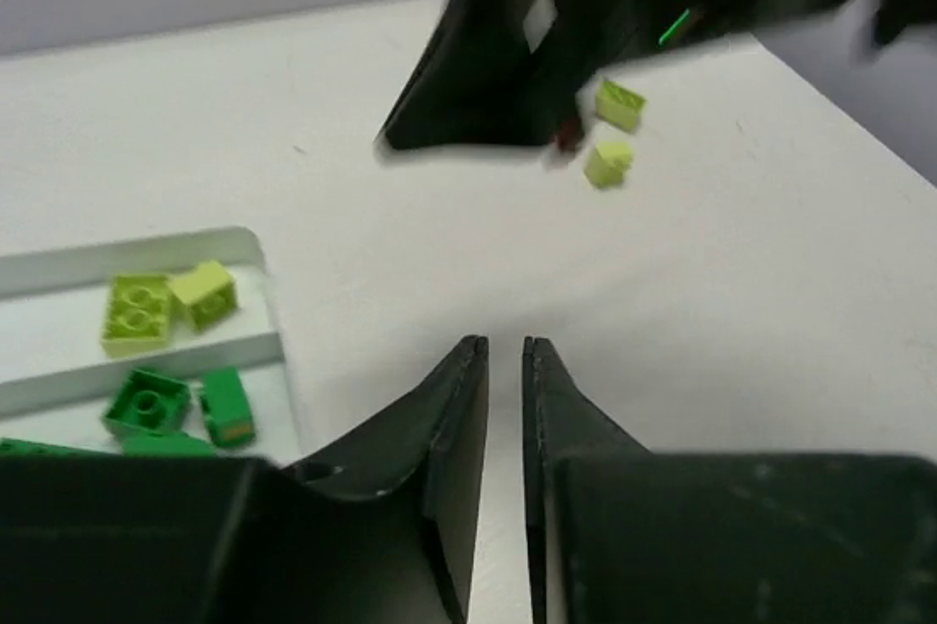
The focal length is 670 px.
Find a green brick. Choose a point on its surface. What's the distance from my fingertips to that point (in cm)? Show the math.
Where the fingertips would meet: at (504, 351), depth ≈ 14.9 cm
Green brick: at (137, 328), depth ≈ 37.6 cm
Forward = object depth - fingertip depth = 37.6 - 14.9 = 22.7 cm
Right of the fingertips ≈ -21.8 cm
Down from the fingertips ≈ 1.3 cm
Distance = √(forward² + right² + down²) = √(22.7² + (-21.8)² + 1.3²) = 31.5 cm
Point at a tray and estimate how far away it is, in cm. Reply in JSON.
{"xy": [58, 376], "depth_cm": 35.1}
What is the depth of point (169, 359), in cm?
36.9
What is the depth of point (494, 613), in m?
0.354
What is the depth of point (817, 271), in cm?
58.6
